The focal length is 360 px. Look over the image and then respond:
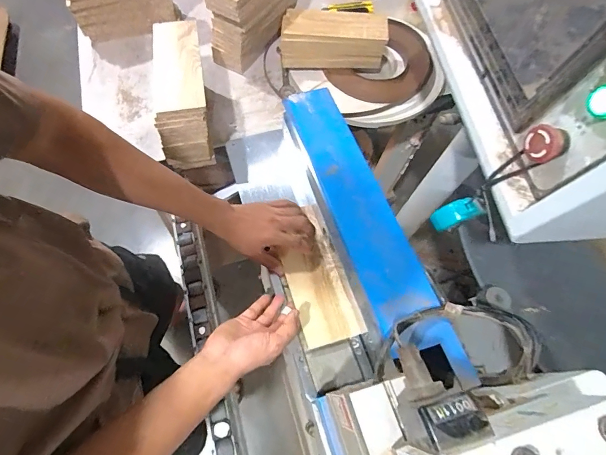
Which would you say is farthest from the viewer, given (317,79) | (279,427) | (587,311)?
(279,427)

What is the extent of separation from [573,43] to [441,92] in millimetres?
571

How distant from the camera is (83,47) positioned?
0.871m

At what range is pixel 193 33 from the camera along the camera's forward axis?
0.698 m

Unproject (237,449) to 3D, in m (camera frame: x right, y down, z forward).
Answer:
(-0.103, 0.333, 0.565)

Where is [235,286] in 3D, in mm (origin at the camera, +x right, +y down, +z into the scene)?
(-317, 267, 1646)

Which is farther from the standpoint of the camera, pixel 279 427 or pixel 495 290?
pixel 279 427

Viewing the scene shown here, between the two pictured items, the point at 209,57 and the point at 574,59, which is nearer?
the point at 574,59

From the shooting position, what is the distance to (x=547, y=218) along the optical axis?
0.395m

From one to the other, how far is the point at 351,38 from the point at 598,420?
30.41 inches

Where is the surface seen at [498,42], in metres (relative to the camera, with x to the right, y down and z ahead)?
(0.241, -0.232, 0.463)

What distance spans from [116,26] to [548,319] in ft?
3.808

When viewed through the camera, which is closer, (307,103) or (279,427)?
(307,103)

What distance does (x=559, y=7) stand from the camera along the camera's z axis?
1.258 feet

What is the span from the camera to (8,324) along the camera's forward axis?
11.88 inches

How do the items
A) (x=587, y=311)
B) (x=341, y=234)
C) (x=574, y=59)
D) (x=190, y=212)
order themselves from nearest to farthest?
(x=574, y=59) < (x=190, y=212) < (x=341, y=234) < (x=587, y=311)

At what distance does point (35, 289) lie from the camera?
353 mm

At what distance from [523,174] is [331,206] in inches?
11.27

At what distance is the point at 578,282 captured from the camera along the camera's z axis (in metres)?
0.720

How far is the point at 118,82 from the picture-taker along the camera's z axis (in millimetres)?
853

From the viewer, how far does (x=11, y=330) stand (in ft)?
0.984

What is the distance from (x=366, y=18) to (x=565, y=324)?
2.404ft

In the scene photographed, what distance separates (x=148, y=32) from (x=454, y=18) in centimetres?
78.6
